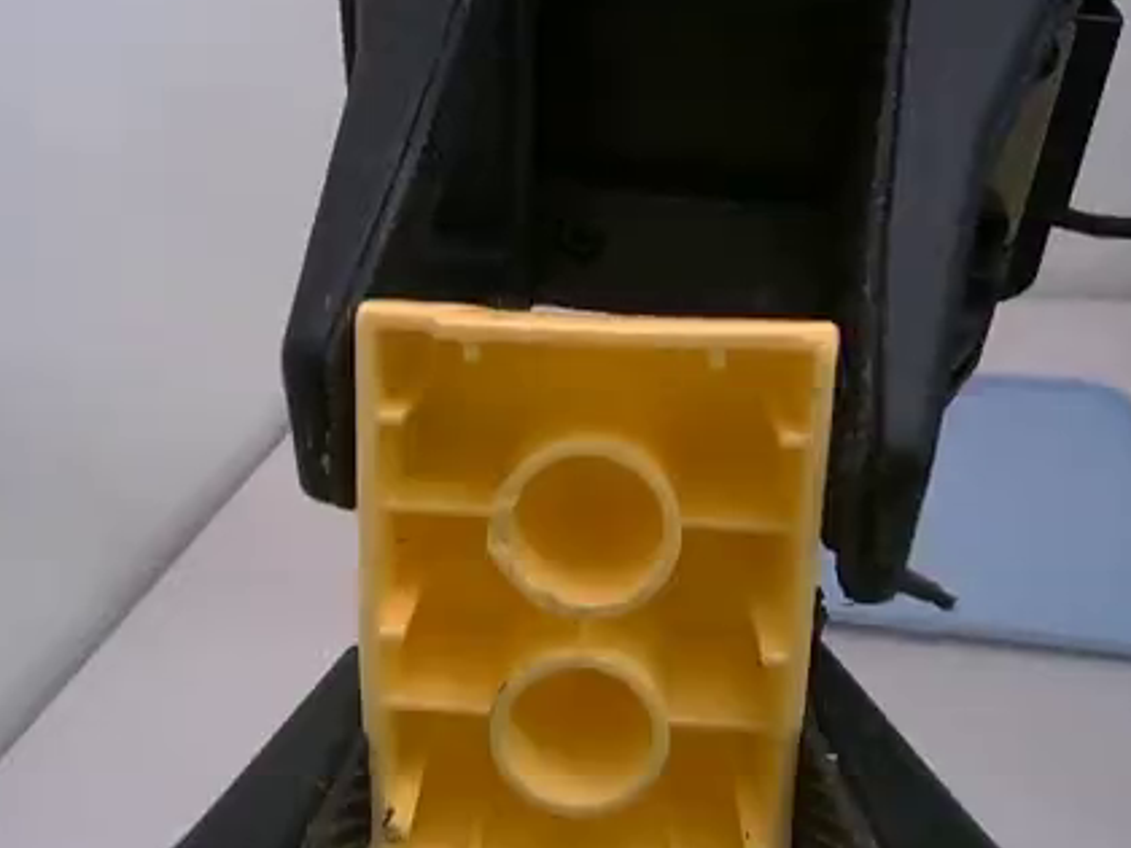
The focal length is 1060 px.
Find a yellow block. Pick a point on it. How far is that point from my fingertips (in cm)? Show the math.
Where the fingertips would meet: pixel (580, 693), depth ~ 9.5 cm
Yellow block: pixel (591, 488), depth ~ 7.5 cm
Ahead = object depth - fingertip depth = 7.5 - 9.5 = -2.0 cm
Right of the fingertips ~ 0.1 cm
Down from the fingertips ~ -2.2 cm
Distance = sqrt(ahead**2 + right**2 + down**2) = sqrt((-2.0)**2 + 0.1**2 + (-2.2)**2) = 3.0 cm
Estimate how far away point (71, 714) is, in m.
0.517
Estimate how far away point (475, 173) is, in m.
0.130
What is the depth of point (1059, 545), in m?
0.589
